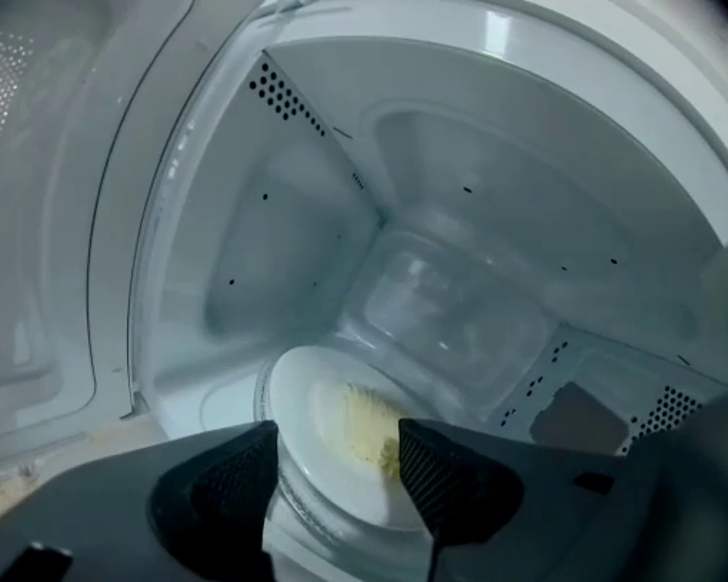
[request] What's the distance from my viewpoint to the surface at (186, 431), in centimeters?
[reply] I'd estimate 7.5 cm.
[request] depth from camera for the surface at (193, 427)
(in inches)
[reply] It's roughly 3.1 in from the lens.
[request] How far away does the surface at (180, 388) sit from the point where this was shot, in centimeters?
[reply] 8.7 cm or so.
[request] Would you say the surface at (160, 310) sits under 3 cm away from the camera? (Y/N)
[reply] N.
